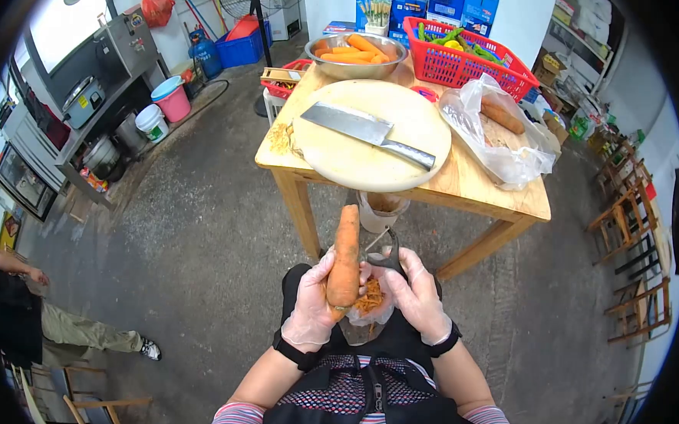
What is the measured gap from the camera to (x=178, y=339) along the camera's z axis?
812 millimetres

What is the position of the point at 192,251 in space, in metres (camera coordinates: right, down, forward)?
(-0.802, 0.211, 1.099)

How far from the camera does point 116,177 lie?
1.095m

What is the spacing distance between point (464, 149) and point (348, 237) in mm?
406

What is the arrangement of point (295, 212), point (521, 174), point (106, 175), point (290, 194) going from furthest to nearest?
point (106, 175)
point (295, 212)
point (290, 194)
point (521, 174)

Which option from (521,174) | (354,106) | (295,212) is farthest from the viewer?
(295,212)

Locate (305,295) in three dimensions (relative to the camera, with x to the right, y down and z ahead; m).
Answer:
(-0.048, 0.118, 0.318)

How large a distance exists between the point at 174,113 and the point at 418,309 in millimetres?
2126

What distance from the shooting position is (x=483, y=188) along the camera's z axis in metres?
0.472

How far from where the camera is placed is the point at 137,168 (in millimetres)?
1310

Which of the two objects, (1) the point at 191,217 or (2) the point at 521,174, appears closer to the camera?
(2) the point at 521,174

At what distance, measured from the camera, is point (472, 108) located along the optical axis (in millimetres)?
467

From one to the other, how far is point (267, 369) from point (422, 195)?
0.496 meters

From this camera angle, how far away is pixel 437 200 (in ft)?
1.797

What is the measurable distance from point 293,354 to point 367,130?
44.6cm

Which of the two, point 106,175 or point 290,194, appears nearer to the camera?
point 290,194

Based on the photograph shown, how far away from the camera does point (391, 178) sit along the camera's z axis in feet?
1.457

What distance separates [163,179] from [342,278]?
1.562 m

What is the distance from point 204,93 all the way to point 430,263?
7.688 feet

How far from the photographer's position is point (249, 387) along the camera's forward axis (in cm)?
26.0

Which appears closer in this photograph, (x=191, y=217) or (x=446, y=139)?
(x=446, y=139)

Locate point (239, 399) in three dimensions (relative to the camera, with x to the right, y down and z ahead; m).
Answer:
(-0.149, 0.283, 0.248)

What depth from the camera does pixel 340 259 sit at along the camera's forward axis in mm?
337
